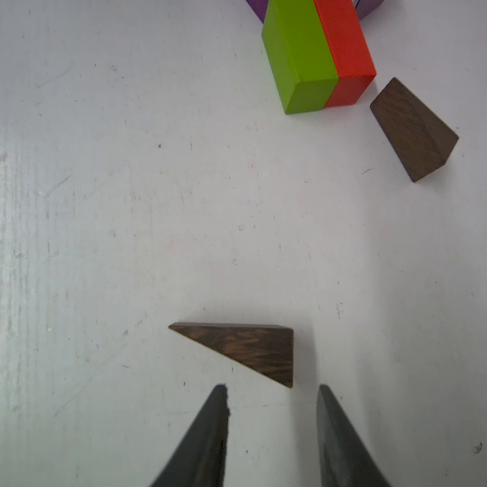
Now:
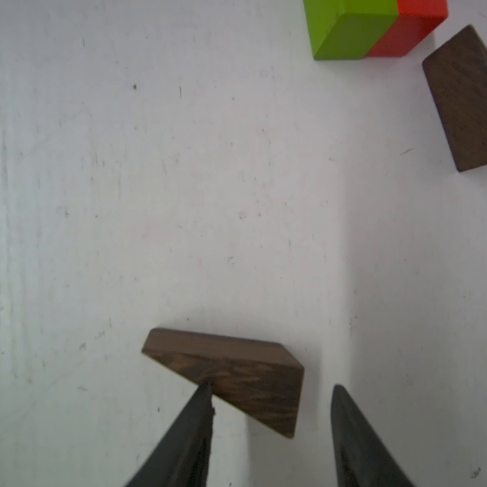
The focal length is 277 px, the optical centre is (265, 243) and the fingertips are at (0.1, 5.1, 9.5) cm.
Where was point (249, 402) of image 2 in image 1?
[252, 359]
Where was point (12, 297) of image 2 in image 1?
[76, 297]
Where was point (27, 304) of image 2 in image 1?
[87, 301]
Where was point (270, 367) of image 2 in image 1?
[265, 331]
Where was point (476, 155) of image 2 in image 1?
[421, 166]
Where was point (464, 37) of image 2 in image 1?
[393, 85]
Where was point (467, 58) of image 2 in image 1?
[398, 99]
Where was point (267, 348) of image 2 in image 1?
[266, 325]
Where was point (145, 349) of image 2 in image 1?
[171, 326]
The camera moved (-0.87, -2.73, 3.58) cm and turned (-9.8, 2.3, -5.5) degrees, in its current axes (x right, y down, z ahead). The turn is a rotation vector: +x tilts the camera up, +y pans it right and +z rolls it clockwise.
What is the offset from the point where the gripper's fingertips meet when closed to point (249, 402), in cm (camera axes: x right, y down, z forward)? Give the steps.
Same point in image 1: (252, 359)
Lens distortion: small
With the camera's turn undone = (252, 359) rotated by (9.8, -2.3, 5.5) degrees = (233, 305)
Shift in y = 305 - 402 = -97 px
Pixels from centre = 305 - 243 = 62 px
Depth = (focal length · move down - pixels from centre · move ahead) / shift = (277 · (-2.73) - 62 · 3.58) / (-97) = (-756.21 - 221.96) / (-97) = -978.17 / (-97) = 10.1 cm
Right of the camera ≈ -0.6 cm
Down from the camera ≈ 5.4 cm
From the fingertips = (right, down, depth) - fingertips = (-0.6, 5.4, 10.1) - (0.1, 5.1, 9.5) = (-0.7, 0.3, 0.6) cm
Between the fingers? yes
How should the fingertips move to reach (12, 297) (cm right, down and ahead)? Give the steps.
Same point in image 1: (76, 297)
Lens distortion: small
With the camera's turn undone = (76, 297) rotated by (9.8, -2.3, 5.5) degrees = (60, 231)
Shift in y = 231 - 297 = -66 px
Pixels from centre = 231 - 243 = -12 px
Depth = (focal length · move down - pixels from centre · move ahead) / shift = (277 · (-2.73) - (-12) · 3.58) / (-66) = (-756.21 - (-42.96)) / (-66) = -713.25 / (-66) = 10.8 cm
Right of the camera = (x - centre x) · depth / focal length = (12 - 265) · 10.8 / 277 = -9.9 cm
Down from the camera = (y - centre y) · depth / focal length = (297 - 243) · 10.8 / 277 = 2.1 cm
From the fingertips = (right, down, depth) - fingertips = (-9.9, 2.1, 10.8) - (0.1, 5.1, 9.5) = (-10.0, -3.0, 1.3) cm
Between the fingers? no
